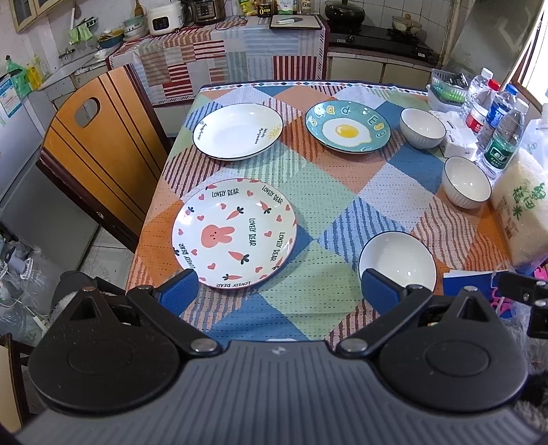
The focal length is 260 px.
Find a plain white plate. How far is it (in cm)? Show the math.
Pixel: (238, 132)
Opposite edges: (195, 145), (281, 117)
Span in the image = √((281 − 195)² + (145 − 117)²) = 90 px
Physical span ≈ 19.9 cm
Distance = focal length × physical span ÷ span in the image = 260 × 19.9 ÷ 90 = 57.5 cm
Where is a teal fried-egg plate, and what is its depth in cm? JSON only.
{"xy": [348, 127], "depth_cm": 55.9}
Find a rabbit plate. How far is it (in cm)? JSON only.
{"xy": [235, 233], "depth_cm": 41.1}
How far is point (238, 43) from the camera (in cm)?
116.9
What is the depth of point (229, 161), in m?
0.52
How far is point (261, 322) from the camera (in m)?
0.33
